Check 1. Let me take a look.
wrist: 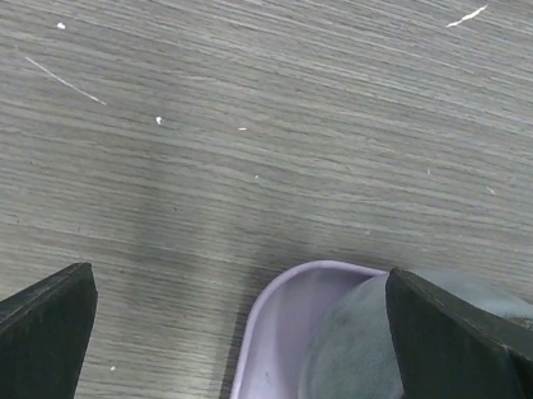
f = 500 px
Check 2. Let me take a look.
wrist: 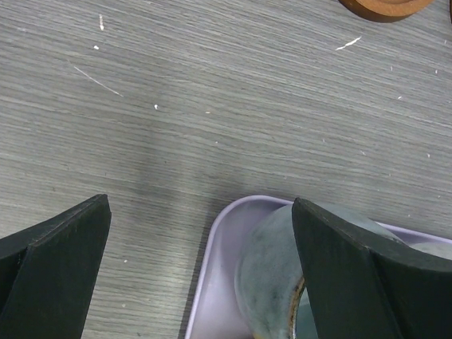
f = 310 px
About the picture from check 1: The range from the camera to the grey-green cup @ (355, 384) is 156 mm.
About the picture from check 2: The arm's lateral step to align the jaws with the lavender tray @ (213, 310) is 8 mm to the right.
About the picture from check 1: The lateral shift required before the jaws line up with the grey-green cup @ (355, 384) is 36 mm to the right.
